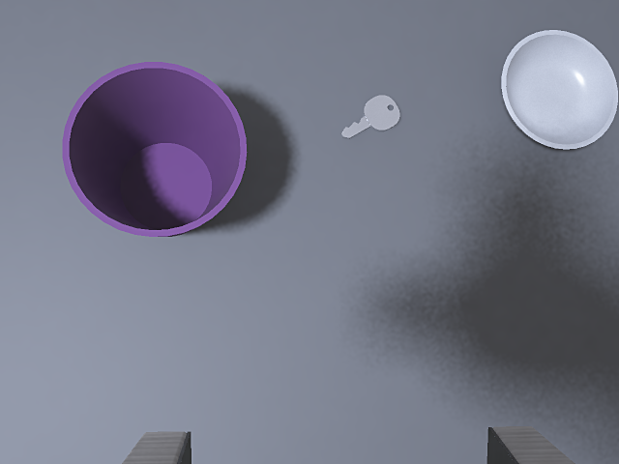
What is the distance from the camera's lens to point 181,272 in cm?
38.1

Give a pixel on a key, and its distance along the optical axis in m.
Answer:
(374, 117), 0.409 m

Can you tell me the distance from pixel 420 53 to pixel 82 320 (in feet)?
0.855

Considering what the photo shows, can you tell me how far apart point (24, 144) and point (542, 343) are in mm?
327

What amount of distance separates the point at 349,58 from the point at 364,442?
0.760ft

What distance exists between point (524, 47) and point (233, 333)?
251 mm

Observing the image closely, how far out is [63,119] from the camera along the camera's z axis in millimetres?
384

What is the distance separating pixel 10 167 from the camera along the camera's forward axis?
0.376 meters

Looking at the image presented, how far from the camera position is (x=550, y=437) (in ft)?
1.311

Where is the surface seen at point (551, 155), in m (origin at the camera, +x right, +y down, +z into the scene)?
(0.155, -0.049, 0.428)

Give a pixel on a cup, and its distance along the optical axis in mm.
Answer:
(154, 149), 385 mm

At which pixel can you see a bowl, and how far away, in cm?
(559, 89), 43.1 cm

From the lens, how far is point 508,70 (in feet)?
1.357

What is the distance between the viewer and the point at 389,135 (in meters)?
0.413

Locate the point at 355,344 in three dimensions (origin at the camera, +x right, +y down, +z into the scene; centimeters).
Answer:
(2.7, 6.6, 39.0)

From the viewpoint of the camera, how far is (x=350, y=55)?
1.369 ft

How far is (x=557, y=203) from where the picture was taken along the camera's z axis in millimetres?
423
